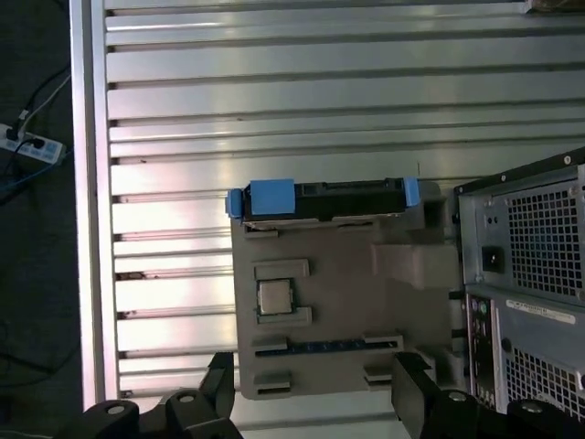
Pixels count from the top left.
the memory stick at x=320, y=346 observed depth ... 35.4 cm
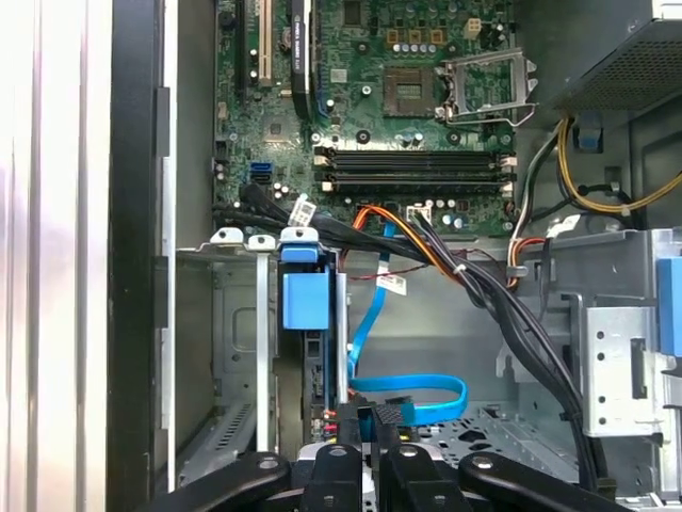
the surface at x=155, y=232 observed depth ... 18.3 cm
